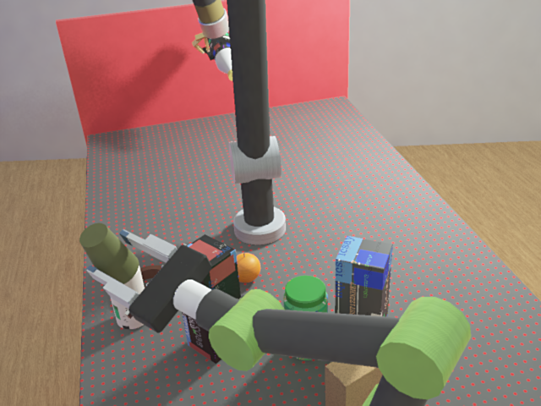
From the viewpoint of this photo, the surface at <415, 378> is 59 centimeters away.
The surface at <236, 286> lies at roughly 98 centimeters from the camera.
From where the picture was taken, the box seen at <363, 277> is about 92 centimeters away.
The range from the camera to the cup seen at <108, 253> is 89 centimeters.
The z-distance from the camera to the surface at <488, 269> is 118 centimeters.
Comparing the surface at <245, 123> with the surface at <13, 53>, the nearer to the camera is the surface at <245, 123>.
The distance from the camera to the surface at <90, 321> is 112 centimeters.
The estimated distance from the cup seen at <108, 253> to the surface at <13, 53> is 281 centimeters.
